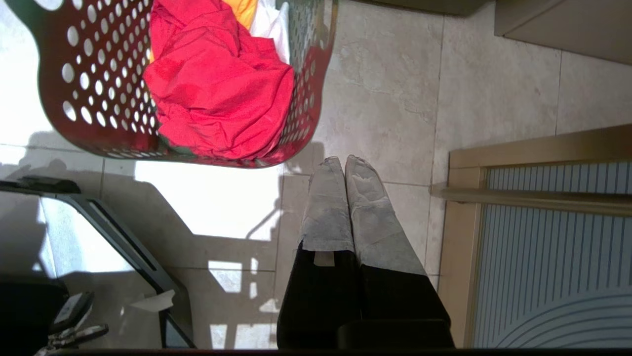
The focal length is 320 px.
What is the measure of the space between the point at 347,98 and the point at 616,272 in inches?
20.06

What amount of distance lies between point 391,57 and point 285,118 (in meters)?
0.327

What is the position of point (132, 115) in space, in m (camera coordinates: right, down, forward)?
(-0.278, -0.098, 0.477)

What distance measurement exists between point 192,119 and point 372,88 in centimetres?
38.4

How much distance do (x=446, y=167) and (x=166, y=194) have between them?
606 millimetres

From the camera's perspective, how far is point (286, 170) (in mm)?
632

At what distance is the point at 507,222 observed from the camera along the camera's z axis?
55.7 cm

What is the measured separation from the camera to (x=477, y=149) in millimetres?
656

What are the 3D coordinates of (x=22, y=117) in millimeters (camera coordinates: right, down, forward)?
(-530, -115, 568)

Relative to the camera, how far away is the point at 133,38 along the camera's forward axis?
0.471 m

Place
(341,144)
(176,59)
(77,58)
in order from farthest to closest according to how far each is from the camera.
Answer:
(341,144)
(176,59)
(77,58)

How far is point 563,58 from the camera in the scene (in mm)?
814

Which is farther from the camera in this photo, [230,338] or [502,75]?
[502,75]

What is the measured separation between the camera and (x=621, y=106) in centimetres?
86.2

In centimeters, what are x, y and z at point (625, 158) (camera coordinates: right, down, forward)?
(38.5, -2.8, 38.8)

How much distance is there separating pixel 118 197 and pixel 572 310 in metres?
0.738

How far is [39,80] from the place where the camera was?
303 millimetres

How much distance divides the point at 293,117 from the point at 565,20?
0.642m

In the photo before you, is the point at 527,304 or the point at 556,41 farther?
the point at 556,41

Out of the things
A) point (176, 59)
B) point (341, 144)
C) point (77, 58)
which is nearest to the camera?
point (77, 58)

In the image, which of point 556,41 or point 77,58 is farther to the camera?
point 556,41

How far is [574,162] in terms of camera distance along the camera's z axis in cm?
45.0

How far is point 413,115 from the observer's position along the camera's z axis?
0.727 metres
